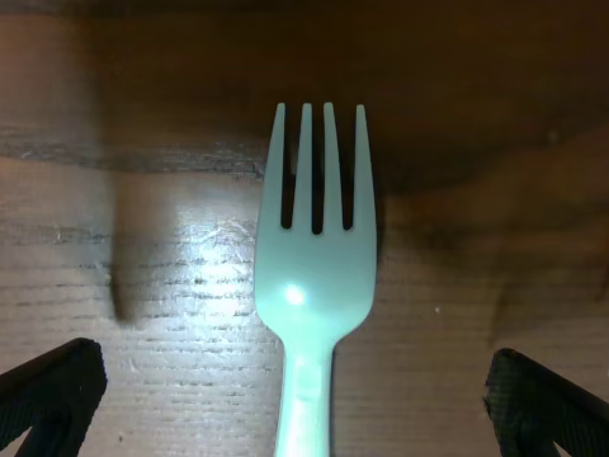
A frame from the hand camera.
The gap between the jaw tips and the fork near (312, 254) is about 31 millimeters.
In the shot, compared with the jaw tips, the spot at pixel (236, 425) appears lower.
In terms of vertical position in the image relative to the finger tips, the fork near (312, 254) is further up.
